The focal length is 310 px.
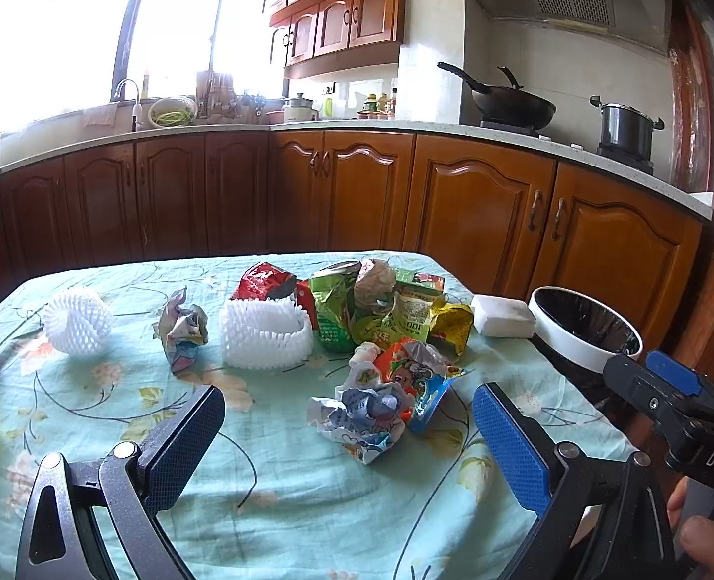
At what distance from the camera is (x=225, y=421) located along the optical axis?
0.630 ft

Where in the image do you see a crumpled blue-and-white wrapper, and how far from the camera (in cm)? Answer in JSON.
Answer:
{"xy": [366, 417], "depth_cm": 17.7}

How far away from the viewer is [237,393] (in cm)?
21.9

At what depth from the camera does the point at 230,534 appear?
11.8 centimetres

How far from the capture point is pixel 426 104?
1078 millimetres

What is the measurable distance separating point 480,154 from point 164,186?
1.264 metres

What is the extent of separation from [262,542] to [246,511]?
2.3 centimetres

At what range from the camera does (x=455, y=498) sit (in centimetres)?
14.9

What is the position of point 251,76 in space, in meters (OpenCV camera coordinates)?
(-0.721, -1.507, 1.675)

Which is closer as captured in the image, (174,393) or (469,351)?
(174,393)

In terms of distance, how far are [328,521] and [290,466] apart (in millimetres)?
45

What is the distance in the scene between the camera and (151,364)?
23.0 centimetres

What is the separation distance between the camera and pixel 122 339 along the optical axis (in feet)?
0.822

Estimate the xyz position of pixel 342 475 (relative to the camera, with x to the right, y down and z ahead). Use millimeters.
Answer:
(-8, 116, 168)

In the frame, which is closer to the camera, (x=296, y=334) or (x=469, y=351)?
(x=296, y=334)

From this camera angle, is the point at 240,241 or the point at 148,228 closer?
the point at 148,228

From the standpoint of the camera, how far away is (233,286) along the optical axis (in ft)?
1.254

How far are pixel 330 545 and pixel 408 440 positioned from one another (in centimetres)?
9.5
